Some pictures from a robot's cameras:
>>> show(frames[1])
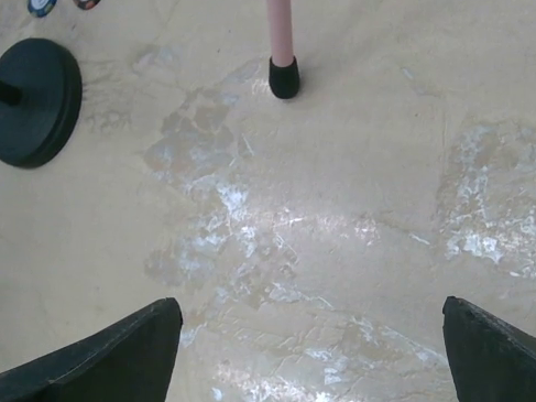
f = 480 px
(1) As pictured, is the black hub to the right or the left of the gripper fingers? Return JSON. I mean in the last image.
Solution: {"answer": "left"}
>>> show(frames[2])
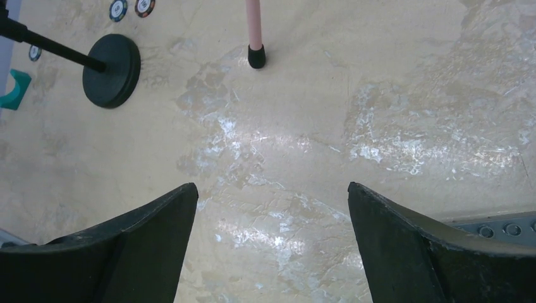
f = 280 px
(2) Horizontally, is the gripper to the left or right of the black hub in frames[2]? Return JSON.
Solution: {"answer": "right"}
